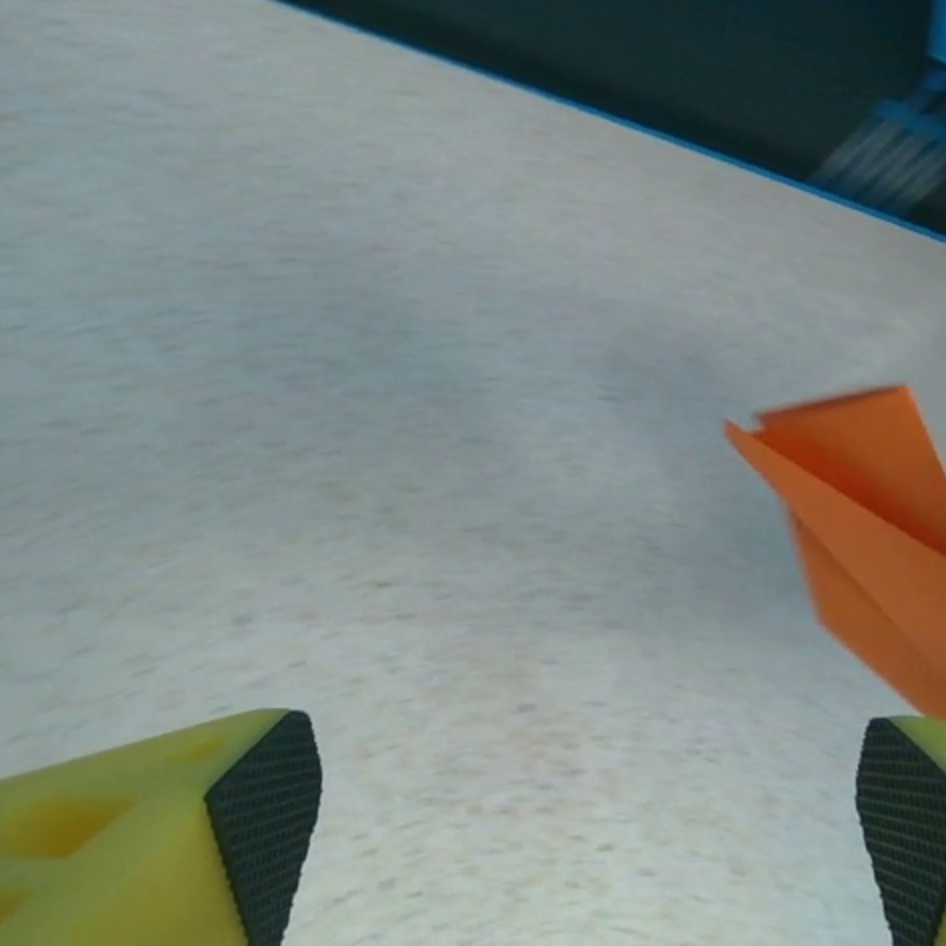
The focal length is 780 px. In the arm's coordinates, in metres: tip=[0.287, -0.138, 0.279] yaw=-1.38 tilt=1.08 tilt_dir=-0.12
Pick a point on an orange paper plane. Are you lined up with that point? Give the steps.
Orange paper plane: at (879, 527)
Spot straight below the gripper: (244, 855)
Error right in the picture ≈ 0.150 m
Error up in the picture ≈ 0.096 m
Picture right, in the arm's axes = (cos(yaw), sin(yaw)) = (cos(-1.38), sin(-1.38)) = (0.190, -0.982)
Picture up, in the arm's axes = (-sin(yaw), cos(yaw)) = (0.982, 0.190)
Move = error right × picture right + error up × picture up = 0.150 × (0.190, -0.982) + 0.096 × (0.982, 0.190) = (0.123, -0.129) m
Goal = tip + move = (0.287, -0.138) + (0.123, -0.129) = (0.410, -0.267) m
Distance to move = √(0.123² + (-0.129)²) = 0.178 m
Lined up (within 0.02 m)? 0.178 ≥ 0.02, so no
